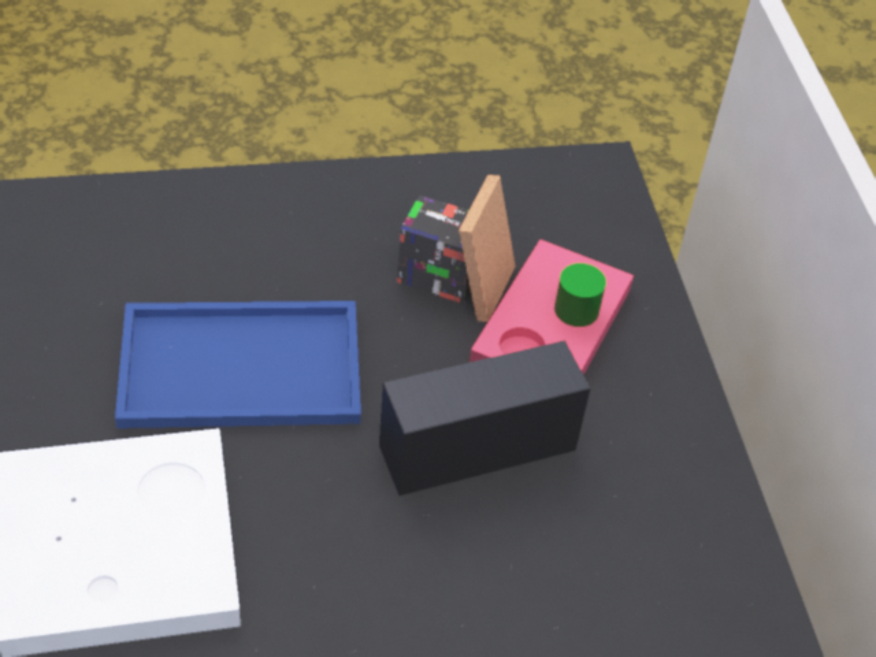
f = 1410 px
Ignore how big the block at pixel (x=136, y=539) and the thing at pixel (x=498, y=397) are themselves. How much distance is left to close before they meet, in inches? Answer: 5 inches
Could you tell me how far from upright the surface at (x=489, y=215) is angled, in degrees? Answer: 15°
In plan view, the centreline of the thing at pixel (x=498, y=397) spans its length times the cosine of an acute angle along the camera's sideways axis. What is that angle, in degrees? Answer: 20°
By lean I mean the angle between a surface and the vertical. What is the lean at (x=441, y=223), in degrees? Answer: 90°
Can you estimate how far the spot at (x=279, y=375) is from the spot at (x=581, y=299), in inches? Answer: 11 inches
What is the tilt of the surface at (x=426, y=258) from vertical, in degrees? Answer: 0°
